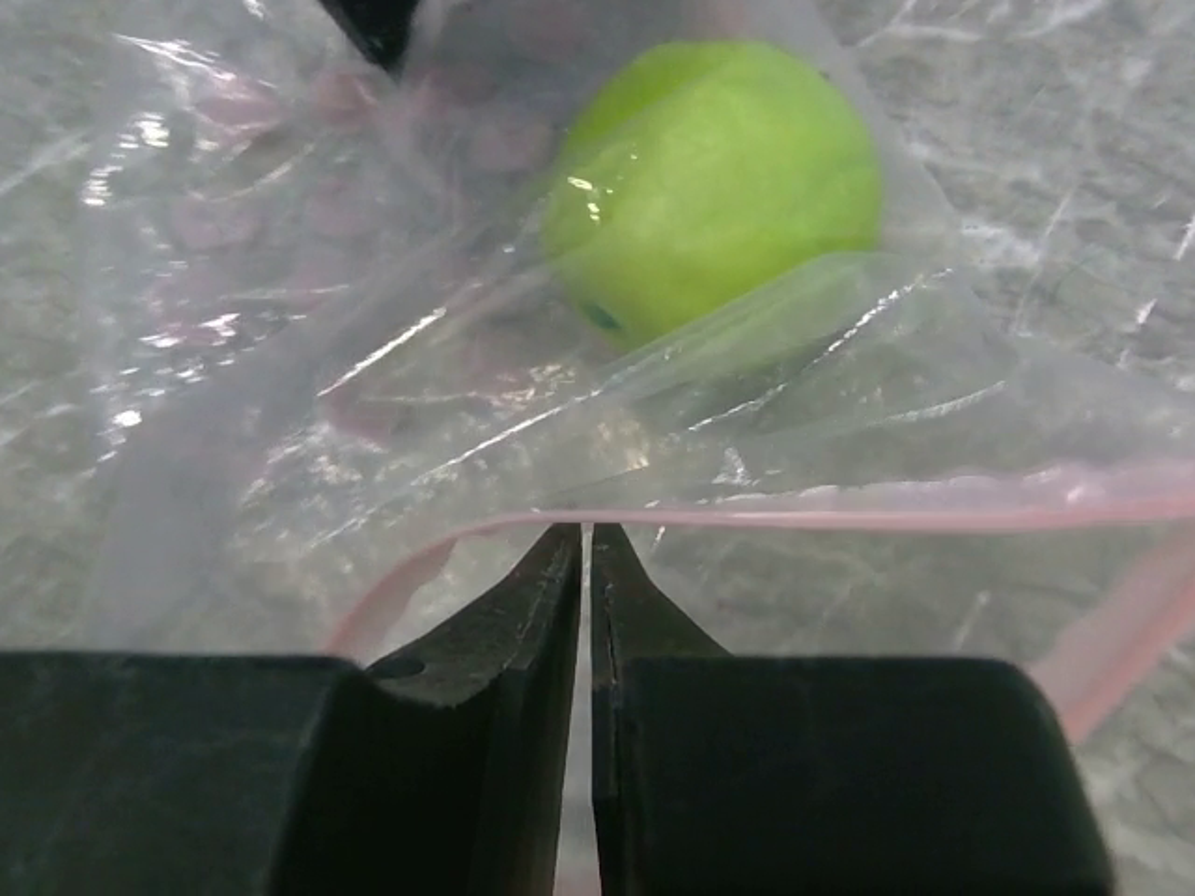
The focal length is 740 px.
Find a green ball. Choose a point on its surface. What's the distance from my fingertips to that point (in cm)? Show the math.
Where the fingertips would meet: at (585, 535), depth ≈ 14.9 cm
Green ball: at (719, 167), depth ≈ 15.5 cm
Forward = object depth - fingertip depth = 15.5 - 14.9 = 0.6 cm
Right of the fingertips ≈ 2.8 cm
Down from the fingertips ≈ -7.7 cm
Distance = √(forward² + right² + down²) = √(0.6² + 2.8² + (-7.7)²) = 8.2 cm
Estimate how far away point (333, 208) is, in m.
0.233
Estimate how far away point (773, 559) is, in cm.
20.6
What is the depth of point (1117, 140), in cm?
22.6
